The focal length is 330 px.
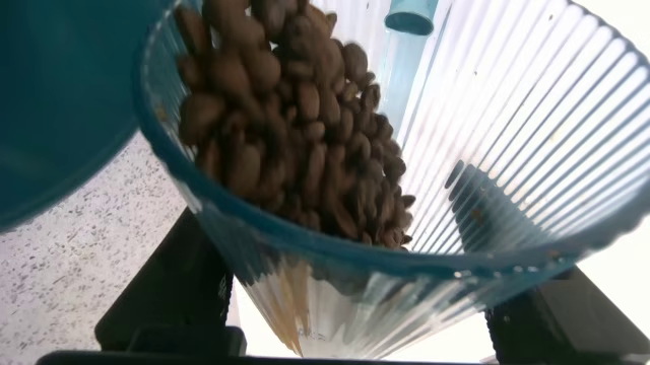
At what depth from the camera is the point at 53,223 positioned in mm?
188

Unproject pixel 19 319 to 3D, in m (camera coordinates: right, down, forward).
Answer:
(-0.179, 0.079, 0.193)

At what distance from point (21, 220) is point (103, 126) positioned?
1.28 inches

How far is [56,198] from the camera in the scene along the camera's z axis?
0.286 ft

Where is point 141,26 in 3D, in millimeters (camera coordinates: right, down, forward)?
(-59, -52, 107)

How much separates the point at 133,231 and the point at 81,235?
0.05 m

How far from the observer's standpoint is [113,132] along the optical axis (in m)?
0.10

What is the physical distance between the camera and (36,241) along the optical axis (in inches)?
7.17

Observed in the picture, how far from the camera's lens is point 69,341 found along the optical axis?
24.1 centimetres

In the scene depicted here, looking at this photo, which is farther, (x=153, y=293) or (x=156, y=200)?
(x=156, y=200)

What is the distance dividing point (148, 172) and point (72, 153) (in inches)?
6.71

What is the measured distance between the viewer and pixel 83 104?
98 millimetres

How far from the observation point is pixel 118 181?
224 mm

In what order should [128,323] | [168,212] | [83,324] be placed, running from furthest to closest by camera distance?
[168,212]
[83,324]
[128,323]

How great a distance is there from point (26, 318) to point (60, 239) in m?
0.05

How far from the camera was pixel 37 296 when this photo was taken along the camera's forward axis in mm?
198

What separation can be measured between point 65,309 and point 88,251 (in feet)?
0.14

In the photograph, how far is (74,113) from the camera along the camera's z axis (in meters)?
0.10

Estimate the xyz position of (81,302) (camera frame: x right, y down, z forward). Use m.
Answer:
(-0.175, 0.085, 0.237)

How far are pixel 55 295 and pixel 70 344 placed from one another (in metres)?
0.06

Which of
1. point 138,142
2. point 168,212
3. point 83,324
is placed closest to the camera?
point 138,142

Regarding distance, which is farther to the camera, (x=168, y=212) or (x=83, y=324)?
(x=168, y=212)
